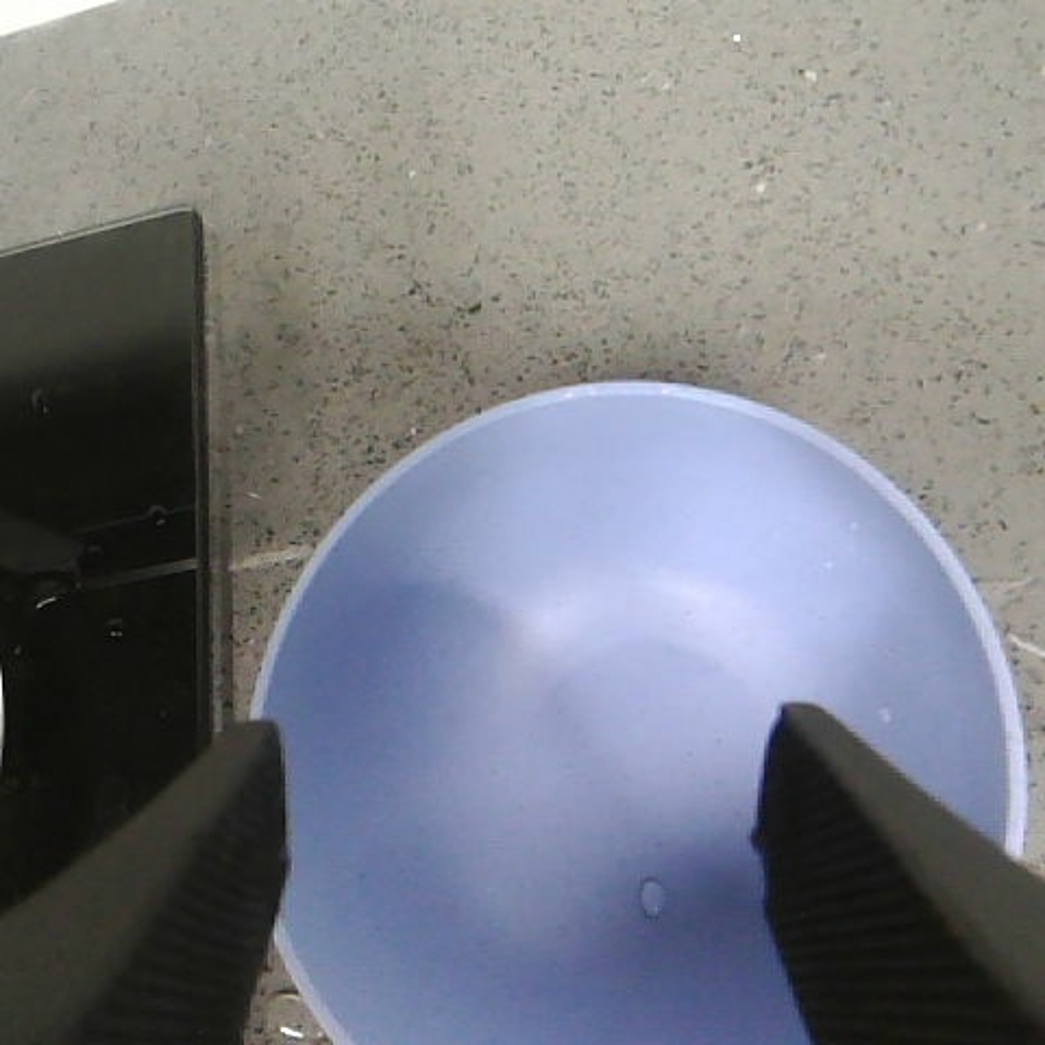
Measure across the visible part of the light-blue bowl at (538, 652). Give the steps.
Real size ≈ 14.8 cm
Edge pixels: (262, 714), (1017, 714)
Size in the image = 1017 - 262 = 755 px
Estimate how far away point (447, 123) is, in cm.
36.1
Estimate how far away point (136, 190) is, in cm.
38.4
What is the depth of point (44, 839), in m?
0.297
